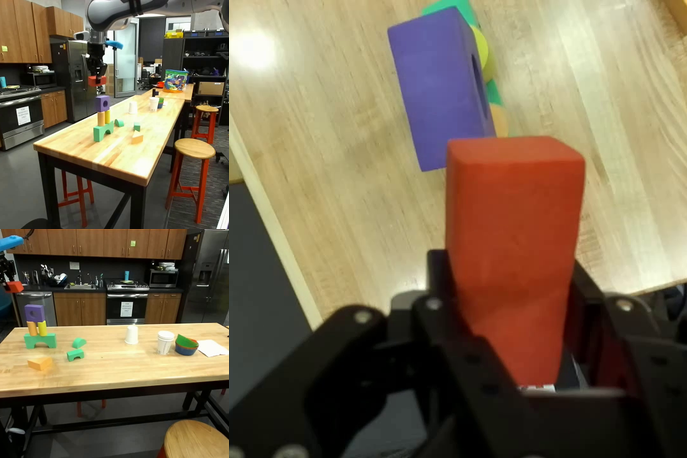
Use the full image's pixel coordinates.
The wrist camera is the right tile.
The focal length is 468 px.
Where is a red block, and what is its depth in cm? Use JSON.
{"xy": [515, 210], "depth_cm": 13.1}
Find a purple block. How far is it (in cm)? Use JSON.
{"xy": [435, 83], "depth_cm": 23.7}
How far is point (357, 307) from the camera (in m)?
0.118
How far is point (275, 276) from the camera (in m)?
1.741
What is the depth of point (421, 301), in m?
0.126
